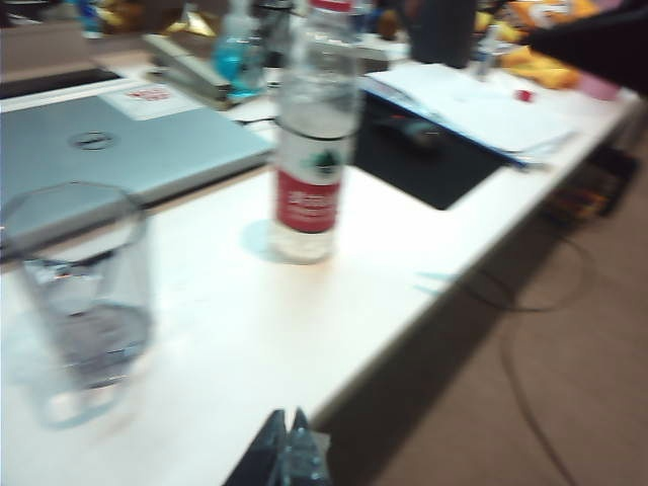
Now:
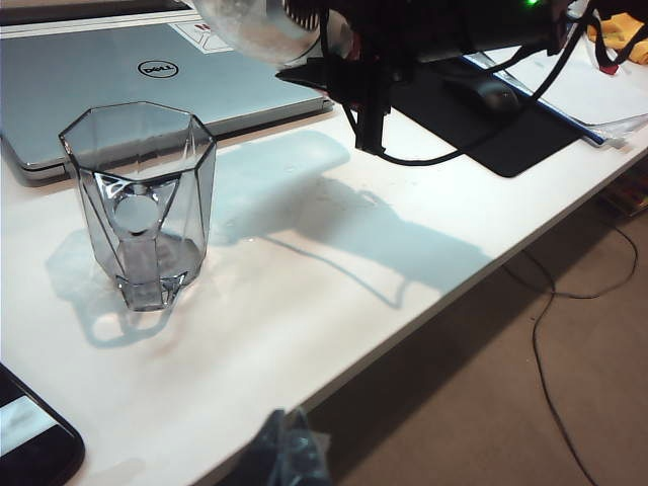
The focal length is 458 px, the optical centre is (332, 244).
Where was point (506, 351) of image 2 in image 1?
[480, 373]
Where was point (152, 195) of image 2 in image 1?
[88, 275]
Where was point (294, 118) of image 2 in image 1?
[236, 177]
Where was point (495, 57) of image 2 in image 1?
[418, 98]
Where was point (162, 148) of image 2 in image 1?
[101, 224]
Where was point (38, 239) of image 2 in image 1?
out of view
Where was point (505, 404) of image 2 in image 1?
[487, 426]
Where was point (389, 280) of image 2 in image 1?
[340, 322]
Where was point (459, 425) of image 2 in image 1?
[444, 456]
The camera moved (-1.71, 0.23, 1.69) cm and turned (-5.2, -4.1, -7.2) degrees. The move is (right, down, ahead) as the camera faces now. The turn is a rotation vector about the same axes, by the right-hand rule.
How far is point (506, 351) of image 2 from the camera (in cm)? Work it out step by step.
In image 1: (480, 373)
Lens distortion: small
Without the rotation = (480, 373) rotated by (5.2, 4.1, 7.2) degrees = (498, 351)
Disparity in x = 498 - 506 = -8 px, too small to triangulate
Depth by eye ≈ 138.1 cm
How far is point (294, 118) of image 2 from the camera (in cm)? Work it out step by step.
In image 1: (236, 177)
Lens distortion: small
Without the rotation = (236, 177) rotated by (5.2, 4.1, 7.2) degrees = (280, 125)
Disparity in x = 280 - 294 = -14 px
Pixels from centre = 280 - 332 = -52 px
Depth = (focal length × move right - pixels from centre × move ahead) / disparity = (458 × (-1.71) - (-52) × 1.69) / (-14) = (-783.18 - (-87.88)) / (-14) = -695.3 / (-14) = 49.7 cm
